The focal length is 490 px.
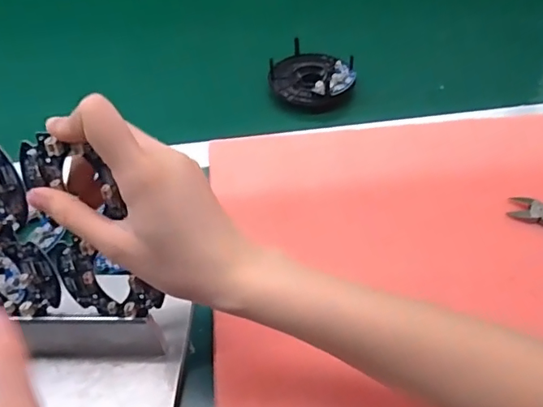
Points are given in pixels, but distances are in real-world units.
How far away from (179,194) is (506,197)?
0.34 metres

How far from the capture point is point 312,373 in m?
0.36

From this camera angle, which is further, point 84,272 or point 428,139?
point 428,139

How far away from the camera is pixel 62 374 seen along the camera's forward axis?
37.6 cm

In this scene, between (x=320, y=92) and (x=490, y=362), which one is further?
(x=320, y=92)

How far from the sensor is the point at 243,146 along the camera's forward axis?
54.7cm

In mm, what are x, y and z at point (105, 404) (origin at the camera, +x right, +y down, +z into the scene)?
(-122, 151, 359)

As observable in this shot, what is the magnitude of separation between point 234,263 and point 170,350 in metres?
0.15

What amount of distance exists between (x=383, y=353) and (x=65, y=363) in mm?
255

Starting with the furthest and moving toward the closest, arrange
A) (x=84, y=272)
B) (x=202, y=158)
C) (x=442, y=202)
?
(x=202, y=158)
(x=442, y=202)
(x=84, y=272)

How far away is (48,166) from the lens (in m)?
0.30

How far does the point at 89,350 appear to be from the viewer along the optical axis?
384 millimetres

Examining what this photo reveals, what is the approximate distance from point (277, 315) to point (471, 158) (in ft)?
1.06

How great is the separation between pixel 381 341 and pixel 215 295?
9.8cm

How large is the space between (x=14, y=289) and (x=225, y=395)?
160 millimetres

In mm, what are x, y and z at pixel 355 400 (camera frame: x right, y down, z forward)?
(62, 146, 338)

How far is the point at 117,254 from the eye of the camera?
279 millimetres

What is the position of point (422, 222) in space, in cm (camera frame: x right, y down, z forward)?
(16.0, 2.1, 49.9)

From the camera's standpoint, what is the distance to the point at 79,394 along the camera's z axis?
0.36m

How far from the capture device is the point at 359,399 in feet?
1.11

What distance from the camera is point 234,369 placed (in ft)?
1.18

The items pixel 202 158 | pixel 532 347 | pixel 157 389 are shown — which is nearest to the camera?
pixel 532 347

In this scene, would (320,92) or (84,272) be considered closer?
(84,272)
